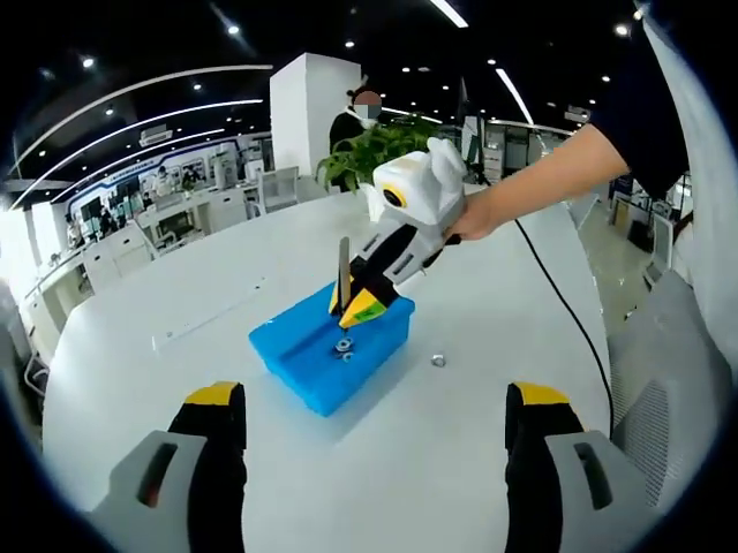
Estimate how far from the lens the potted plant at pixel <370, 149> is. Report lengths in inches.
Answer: 23.1 in
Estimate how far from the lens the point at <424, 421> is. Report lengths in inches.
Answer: 8.0 in
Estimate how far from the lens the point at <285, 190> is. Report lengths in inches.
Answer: 93.0 in
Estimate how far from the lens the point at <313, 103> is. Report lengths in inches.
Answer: 98.0 in
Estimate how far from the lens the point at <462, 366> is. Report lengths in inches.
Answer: 10.2 in
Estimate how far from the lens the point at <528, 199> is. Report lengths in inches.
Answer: 8.6 in
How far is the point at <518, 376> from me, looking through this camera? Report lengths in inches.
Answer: 9.2 in
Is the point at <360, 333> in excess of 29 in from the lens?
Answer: no
